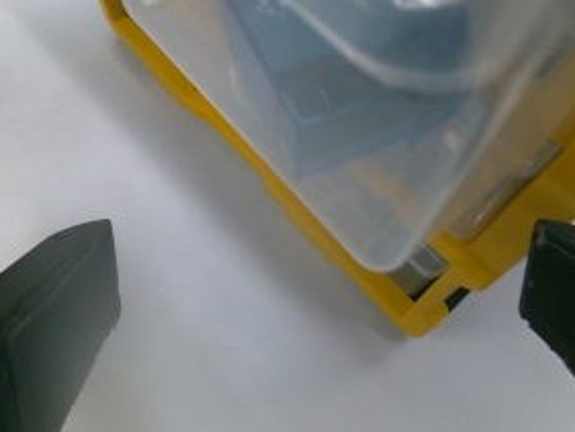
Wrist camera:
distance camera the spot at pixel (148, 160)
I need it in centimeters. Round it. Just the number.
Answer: 37
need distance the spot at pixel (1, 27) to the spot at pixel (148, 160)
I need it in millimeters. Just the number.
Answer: 238
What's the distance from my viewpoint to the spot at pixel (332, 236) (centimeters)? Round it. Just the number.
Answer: 31
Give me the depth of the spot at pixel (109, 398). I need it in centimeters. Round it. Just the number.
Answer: 28
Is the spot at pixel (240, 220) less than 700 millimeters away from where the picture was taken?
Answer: Yes.
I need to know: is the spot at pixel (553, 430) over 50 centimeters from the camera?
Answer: No.
